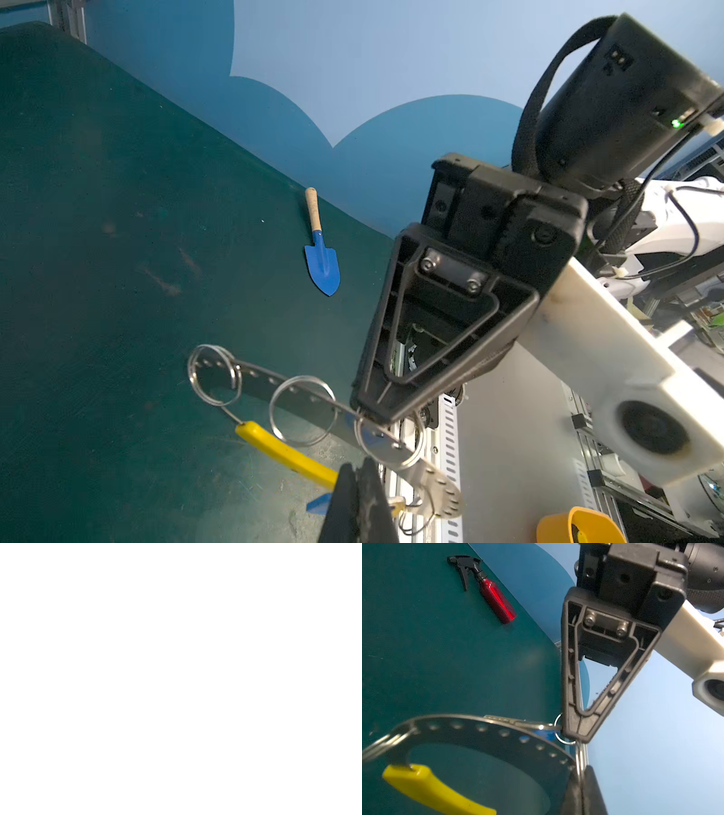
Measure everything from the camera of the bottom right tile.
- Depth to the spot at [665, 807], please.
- 45.3 cm
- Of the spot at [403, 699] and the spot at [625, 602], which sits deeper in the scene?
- the spot at [403, 699]
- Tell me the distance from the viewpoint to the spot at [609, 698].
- 11.8 cm
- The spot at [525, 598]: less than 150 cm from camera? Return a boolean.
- true
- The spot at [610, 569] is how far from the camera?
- 11.4 cm
